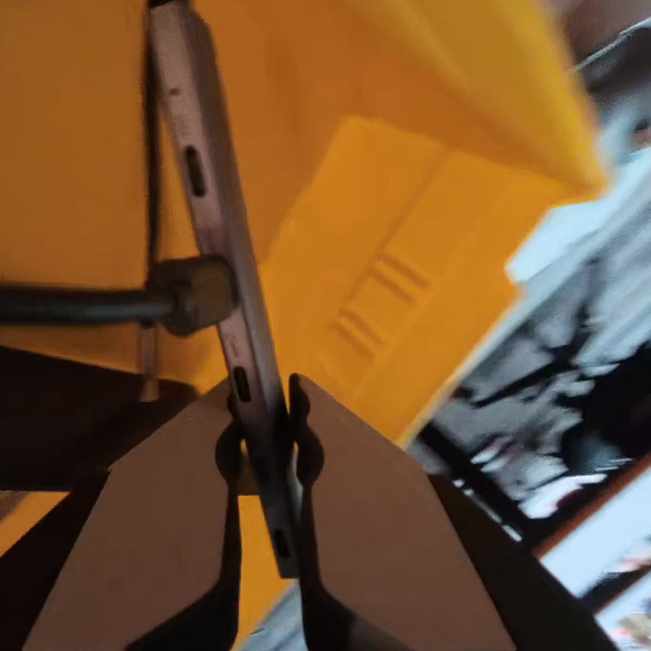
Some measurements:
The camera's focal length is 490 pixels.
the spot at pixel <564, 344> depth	202.1 cm
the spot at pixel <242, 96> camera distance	18.9 cm
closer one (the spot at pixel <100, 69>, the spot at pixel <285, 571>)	the spot at pixel <285, 571>
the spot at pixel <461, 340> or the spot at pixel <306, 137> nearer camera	the spot at pixel <461, 340>
